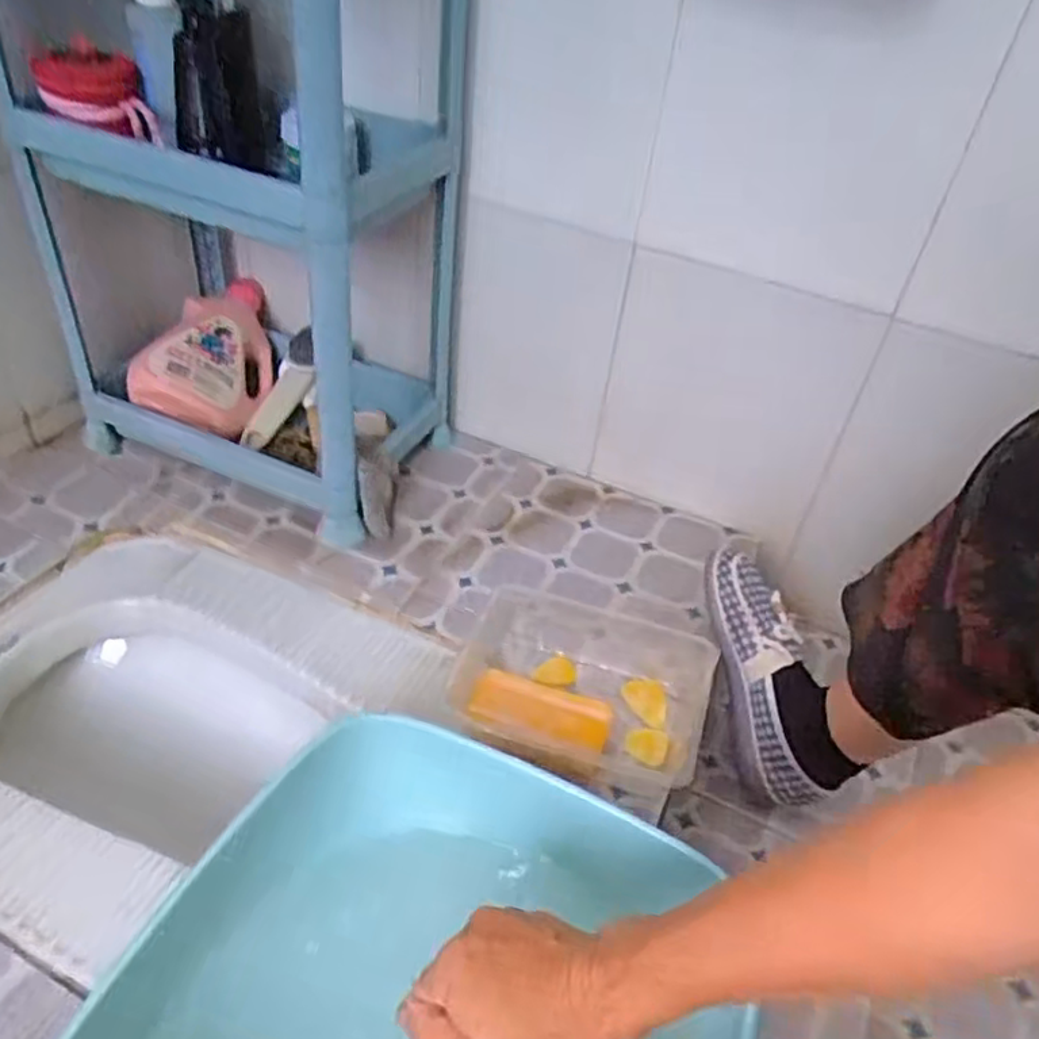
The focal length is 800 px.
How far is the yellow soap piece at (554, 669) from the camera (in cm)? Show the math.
Edges: (531, 675), (577, 675)
Real span ≈ 4.3 cm
Span in pixels = 577 − 531 = 46 px
Distance = focal length × real span / span in pixels = 800 × 4.3 / 46 = 74.8 cm
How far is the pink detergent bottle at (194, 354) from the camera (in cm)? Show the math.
Edges: (235, 278), (235, 440)
Real span ≈ 19.8 cm
Span in pixels = 440 − 278 = 162 px
Distance = focal length × real span / span in pixels = 800 × 19.8 / 162 = 97.8 cm
